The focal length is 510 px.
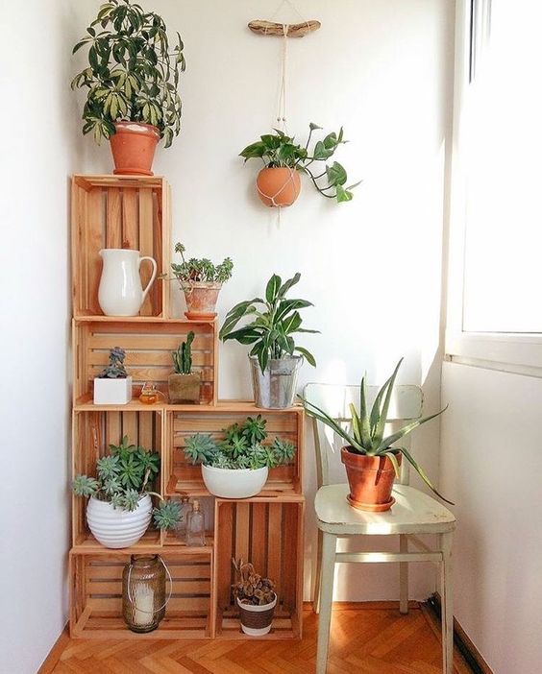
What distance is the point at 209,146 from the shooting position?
6.44 ft

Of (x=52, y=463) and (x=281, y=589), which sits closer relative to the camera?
(x=52, y=463)

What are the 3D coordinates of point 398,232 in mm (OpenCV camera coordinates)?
(503, -412, 2014)

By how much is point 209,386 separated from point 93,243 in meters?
0.70

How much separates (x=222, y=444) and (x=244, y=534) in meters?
0.41

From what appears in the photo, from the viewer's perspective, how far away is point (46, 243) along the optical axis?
1.60 meters

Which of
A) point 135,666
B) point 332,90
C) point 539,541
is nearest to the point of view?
point 539,541

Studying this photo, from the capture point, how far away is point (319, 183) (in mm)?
1980

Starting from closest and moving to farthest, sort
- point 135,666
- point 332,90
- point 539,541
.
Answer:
point 539,541, point 135,666, point 332,90

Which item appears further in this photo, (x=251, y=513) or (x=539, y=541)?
(x=251, y=513)

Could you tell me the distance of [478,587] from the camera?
1671mm

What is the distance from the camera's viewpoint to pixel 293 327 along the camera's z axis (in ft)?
5.91

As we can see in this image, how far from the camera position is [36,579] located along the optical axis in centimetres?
155

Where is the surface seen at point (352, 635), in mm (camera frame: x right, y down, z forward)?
(293, 1078, 1840)

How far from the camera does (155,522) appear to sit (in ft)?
6.20

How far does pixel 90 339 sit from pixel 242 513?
0.90 meters

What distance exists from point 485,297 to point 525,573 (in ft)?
2.83

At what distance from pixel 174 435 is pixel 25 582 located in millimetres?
693

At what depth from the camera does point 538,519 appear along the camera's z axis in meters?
1.33

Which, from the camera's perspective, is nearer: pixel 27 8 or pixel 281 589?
pixel 27 8

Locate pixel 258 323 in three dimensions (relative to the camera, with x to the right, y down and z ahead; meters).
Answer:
(-0.04, -0.05, 1.79)

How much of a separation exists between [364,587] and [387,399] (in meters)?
0.89

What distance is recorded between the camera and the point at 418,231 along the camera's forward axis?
2.02 meters
